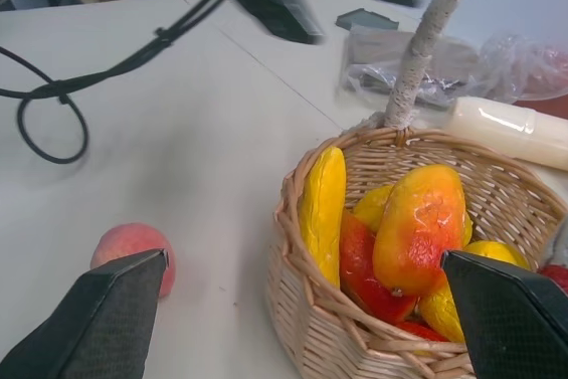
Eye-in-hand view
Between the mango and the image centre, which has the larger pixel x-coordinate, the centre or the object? the object
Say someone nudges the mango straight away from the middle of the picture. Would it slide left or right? right
